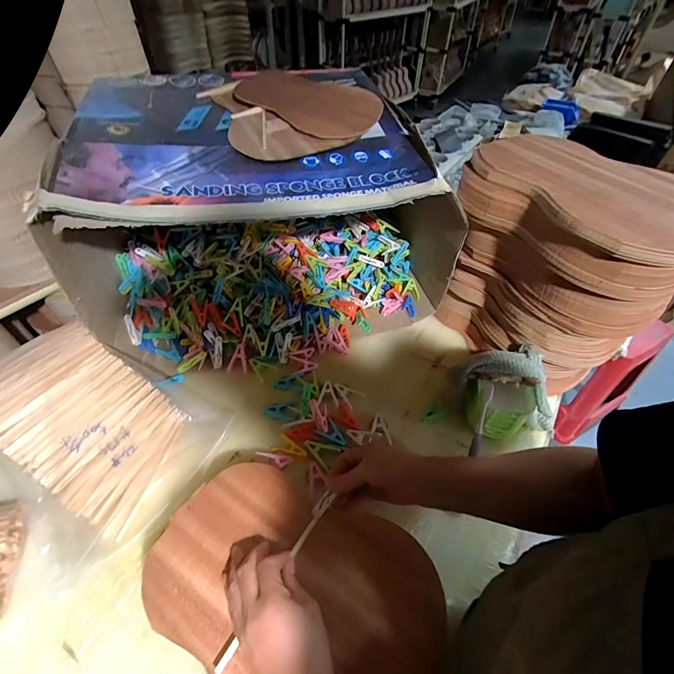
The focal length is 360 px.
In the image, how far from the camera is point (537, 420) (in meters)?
0.598

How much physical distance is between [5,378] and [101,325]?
0.445 ft

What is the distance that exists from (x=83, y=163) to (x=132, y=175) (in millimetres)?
61

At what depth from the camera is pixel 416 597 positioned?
1.270 ft

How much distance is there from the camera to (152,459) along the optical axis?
0.520m

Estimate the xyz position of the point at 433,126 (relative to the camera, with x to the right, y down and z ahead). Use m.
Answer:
(0.383, -0.838, 1.432)

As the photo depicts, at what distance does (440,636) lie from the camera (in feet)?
1.200

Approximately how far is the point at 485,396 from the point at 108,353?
570 millimetres

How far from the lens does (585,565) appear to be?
0.216 m

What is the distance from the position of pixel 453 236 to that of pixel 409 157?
14.4cm

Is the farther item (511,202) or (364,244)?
(364,244)

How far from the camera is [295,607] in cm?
34.0

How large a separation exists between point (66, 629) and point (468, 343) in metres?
0.718

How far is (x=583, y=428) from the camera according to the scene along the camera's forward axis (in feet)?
4.617

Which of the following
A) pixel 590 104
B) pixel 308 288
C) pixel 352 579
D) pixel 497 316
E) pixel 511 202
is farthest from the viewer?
pixel 590 104

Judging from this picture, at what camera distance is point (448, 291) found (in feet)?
2.289

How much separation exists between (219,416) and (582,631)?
517 mm

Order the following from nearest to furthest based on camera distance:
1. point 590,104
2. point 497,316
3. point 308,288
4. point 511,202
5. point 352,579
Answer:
1. point 352,579
2. point 511,202
3. point 497,316
4. point 308,288
5. point 590,104

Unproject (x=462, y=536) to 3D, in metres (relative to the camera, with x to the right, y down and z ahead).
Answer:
(0.171, 0.271, 0.488)

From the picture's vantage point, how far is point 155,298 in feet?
2.111

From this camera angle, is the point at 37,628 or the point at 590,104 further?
the point at 590,104

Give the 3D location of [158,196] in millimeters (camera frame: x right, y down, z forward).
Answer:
(-232, -183, 467)

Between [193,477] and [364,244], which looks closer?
[193,477]
